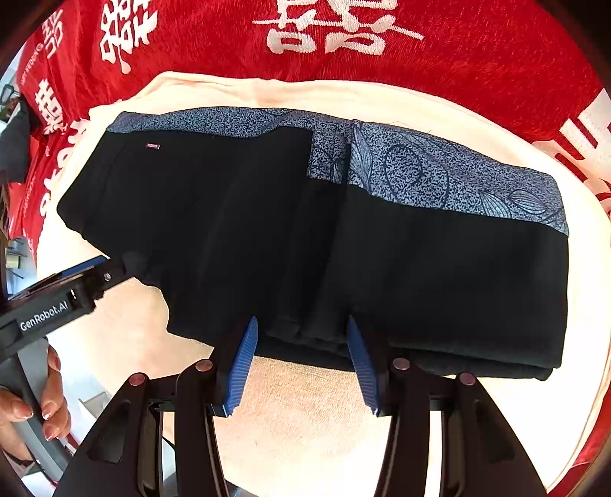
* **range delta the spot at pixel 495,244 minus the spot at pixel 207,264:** -51 mm.
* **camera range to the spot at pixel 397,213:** 126 mm.
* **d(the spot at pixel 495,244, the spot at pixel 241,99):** 317 mm.
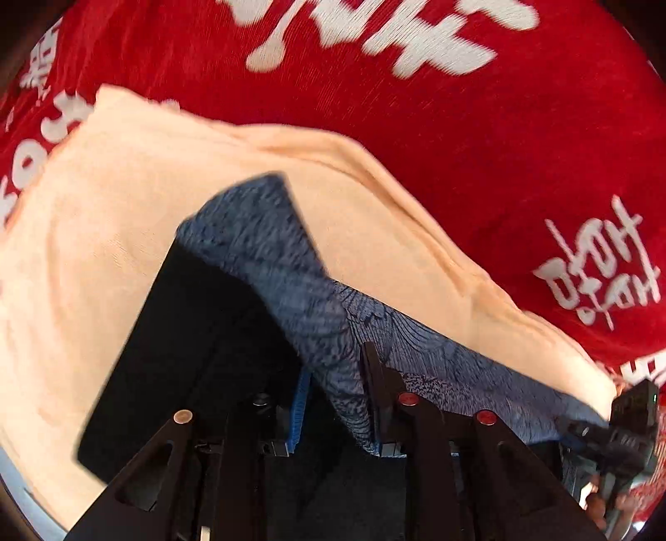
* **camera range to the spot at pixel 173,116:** 162 mm.
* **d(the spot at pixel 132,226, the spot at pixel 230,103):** 121 mm.
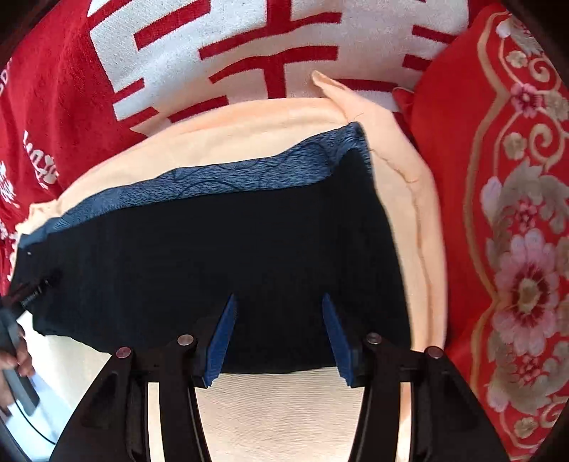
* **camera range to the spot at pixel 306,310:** 124 mm.
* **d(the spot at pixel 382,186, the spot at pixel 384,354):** 118 mm.
